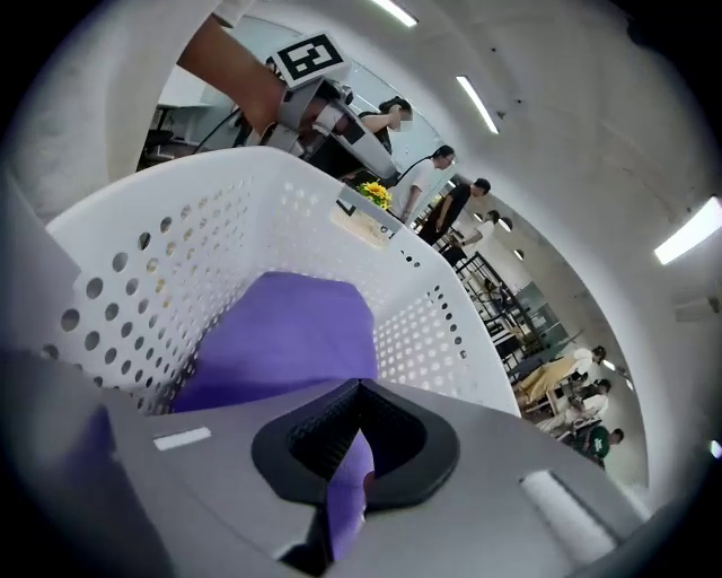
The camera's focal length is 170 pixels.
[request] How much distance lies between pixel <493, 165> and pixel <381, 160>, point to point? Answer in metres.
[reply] 4.670 metres.
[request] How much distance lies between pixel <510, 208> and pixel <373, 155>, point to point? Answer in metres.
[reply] 4.088 metres.
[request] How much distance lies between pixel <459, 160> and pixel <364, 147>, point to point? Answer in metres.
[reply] 4.744 metres.
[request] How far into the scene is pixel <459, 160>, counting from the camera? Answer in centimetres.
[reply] 310.5 centimetres.
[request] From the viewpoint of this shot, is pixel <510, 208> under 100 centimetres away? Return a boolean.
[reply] False
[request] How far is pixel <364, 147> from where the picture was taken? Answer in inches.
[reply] 5.8 inches.
